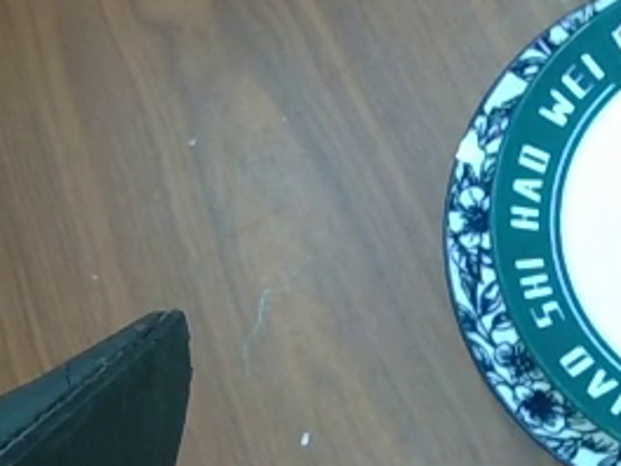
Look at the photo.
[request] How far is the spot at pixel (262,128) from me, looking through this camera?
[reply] 43.9 centimeters.
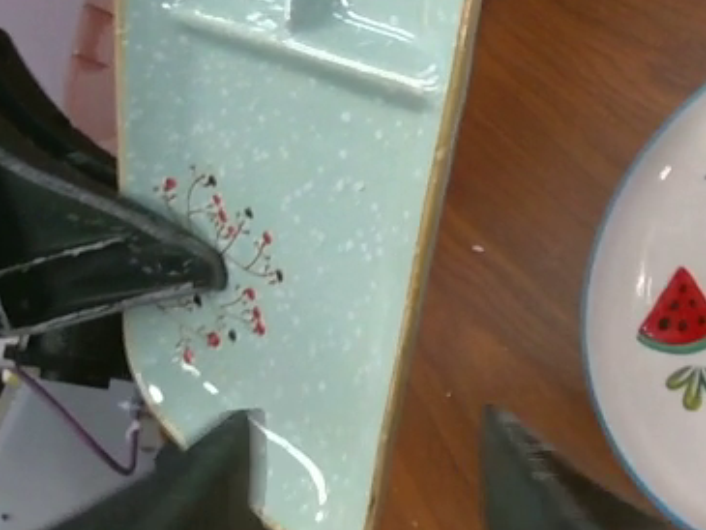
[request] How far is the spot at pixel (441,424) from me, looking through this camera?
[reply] 44.1 centimeters.
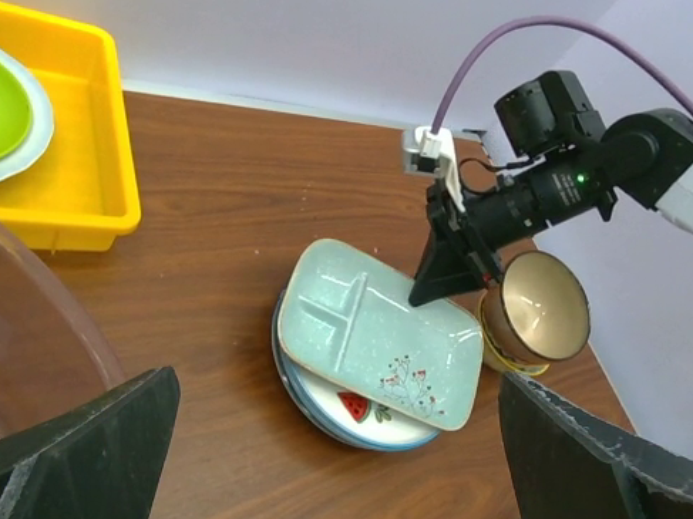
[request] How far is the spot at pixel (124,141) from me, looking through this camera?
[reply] 51.9 centimeters.
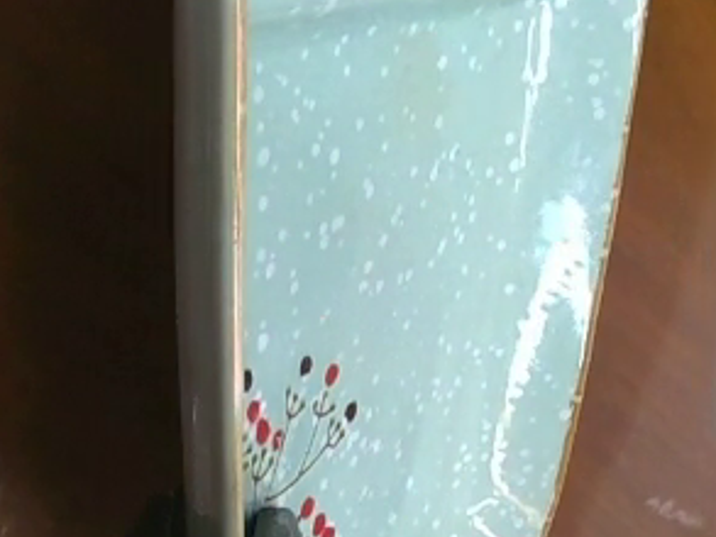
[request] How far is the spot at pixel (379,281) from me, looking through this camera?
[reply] 17.7 centimeters.
